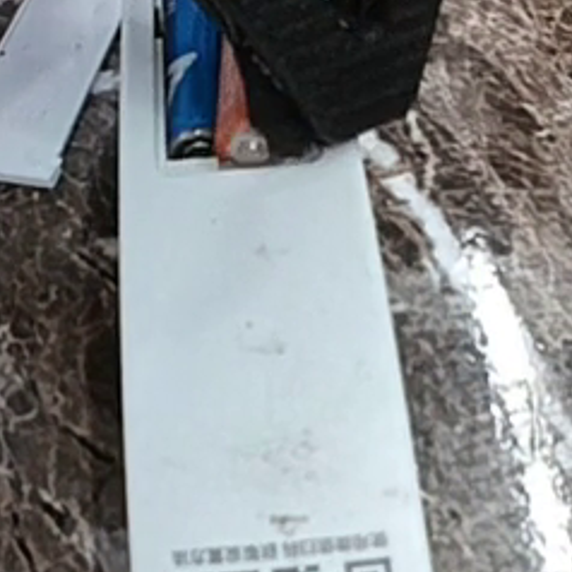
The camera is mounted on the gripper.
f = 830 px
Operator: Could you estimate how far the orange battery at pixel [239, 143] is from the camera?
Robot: 11.6 centimetres.
